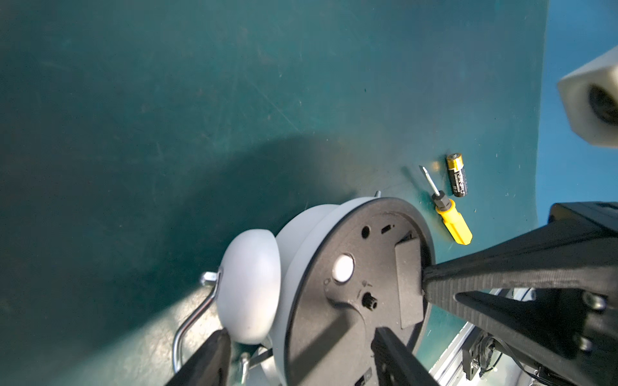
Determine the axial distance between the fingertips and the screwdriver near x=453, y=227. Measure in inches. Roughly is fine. about 6 inches
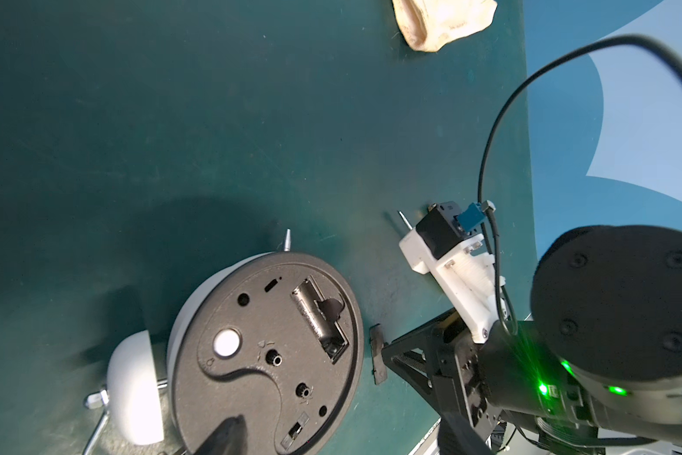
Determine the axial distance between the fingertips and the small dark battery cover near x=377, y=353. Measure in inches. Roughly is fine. about 6 inches
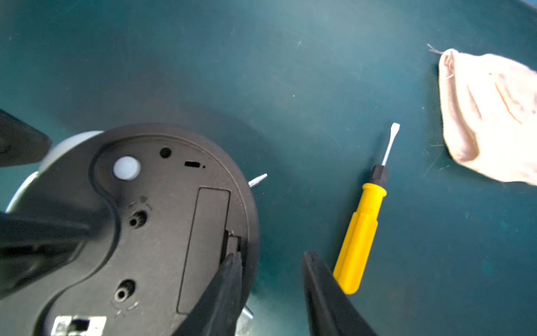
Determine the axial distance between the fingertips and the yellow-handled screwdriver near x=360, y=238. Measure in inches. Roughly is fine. about 2 inches
